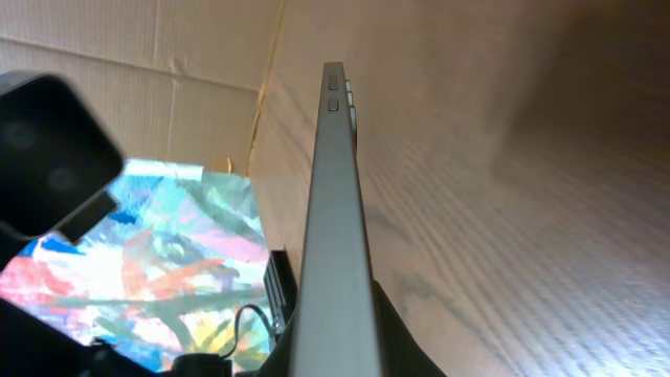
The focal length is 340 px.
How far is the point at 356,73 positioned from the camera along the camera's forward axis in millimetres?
353

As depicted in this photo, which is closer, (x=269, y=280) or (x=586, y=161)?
(x=586, y=161)

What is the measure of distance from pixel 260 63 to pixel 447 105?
1.886 ft

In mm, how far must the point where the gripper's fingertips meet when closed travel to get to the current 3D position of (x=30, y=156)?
109

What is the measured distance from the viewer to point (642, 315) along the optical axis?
0.13m

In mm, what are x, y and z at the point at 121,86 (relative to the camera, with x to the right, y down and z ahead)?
(-412, -197, 662)

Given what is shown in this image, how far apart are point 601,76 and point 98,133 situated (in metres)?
0.21

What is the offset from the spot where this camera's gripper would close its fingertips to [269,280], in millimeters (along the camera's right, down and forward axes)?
(-94, 106, 418)

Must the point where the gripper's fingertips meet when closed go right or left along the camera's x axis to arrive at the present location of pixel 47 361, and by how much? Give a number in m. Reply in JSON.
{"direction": "left", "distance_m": 0.090}

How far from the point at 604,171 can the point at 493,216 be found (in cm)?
5.8

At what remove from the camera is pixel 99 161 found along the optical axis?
12.8 centimetres

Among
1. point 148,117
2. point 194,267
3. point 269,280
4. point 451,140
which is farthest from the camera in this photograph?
point 194,267

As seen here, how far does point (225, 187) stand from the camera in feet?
2.84

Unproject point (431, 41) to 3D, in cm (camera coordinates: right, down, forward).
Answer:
(7.3, -10.7, 24.9)

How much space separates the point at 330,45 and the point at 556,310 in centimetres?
37.5

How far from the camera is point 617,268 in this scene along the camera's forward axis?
134 millimetres

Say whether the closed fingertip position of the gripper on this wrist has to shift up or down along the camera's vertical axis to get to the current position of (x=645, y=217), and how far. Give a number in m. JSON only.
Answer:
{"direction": "up", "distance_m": 0.023}

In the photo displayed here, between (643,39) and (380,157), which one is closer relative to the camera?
(643,39)

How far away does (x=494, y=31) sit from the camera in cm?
19.8

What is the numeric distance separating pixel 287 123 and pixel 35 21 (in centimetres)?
46.2

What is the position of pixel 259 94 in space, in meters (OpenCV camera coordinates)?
(-0.161, -0.203, 0.751)

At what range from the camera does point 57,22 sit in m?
0.58

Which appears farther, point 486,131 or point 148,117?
point 148,117

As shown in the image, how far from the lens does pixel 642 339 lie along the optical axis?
125 mm

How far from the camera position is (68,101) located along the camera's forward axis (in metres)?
0.12

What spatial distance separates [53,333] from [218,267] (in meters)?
0.95

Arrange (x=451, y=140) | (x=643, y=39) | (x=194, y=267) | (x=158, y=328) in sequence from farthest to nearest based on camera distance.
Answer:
(x=158, y=328) → (x=194, y=267) → (x=451, y=140) → (x=643, y=39)
